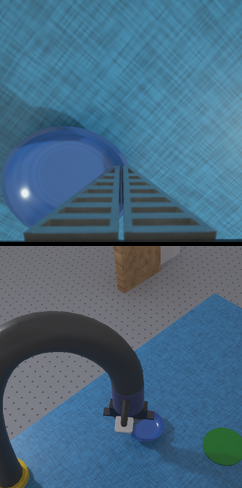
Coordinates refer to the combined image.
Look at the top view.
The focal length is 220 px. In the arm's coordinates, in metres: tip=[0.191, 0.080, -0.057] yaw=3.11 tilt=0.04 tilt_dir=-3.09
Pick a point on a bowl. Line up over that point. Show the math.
Bowl: pixel (54, 170)
Going straight down, the gripper lands at: (120, 159)
Offset right in the picture ≈ -0.052 m
Offset up in the picture ≈ -0.017 m
Picture right, in the arm's axes = (cos(yaw), sin(yaw)) = (cos(3.11), sin(3.11)) = (-1.000, 0.032)
Picture up, in the arm's axes = (-sin(yaw), cos(yaw)) = (-0.032, -1.000)
Move = offset right * picture right + offset up * picture up = -0.052 * (-1.000, 0.032) + (-0.017) * (-0.032, -1.000) = (0.053, 0.015) m
New position = tip + move = (0.191, 0.080) + (0.053, 0.015) = (0.244, 0.095) m
Length of the move = sqrt(0.053^2 + 0.015^2) = 0.055 m
Lined up before moving (within 0.02 m)? 0.055 >= 0.02, so no
